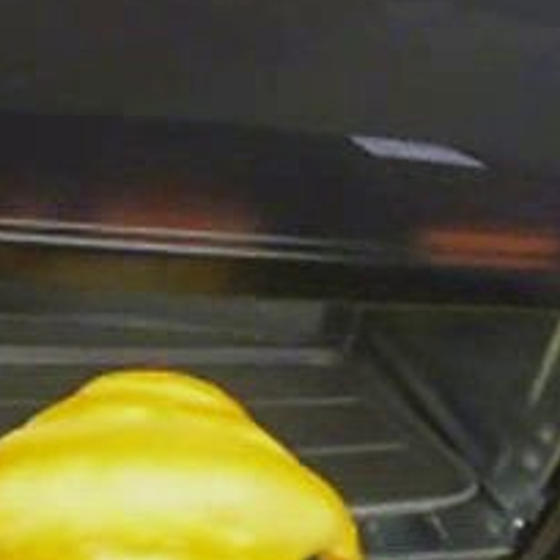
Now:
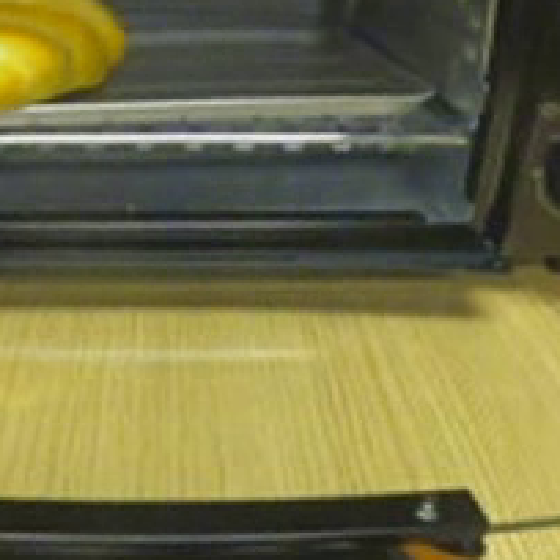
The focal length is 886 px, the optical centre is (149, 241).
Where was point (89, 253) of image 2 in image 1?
out of view
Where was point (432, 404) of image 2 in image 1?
out of view
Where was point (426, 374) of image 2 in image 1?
out of view
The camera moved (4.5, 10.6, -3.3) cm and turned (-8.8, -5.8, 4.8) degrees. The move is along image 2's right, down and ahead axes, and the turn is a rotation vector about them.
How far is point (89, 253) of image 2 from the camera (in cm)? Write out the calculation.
In image 1: out of view, so can't triangulate
Depth by eye ≈ 30.8 cm
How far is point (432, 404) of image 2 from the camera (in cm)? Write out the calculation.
In image 1: out of view, so can't triangulate
Depth by eye ≈ 25.6 cm
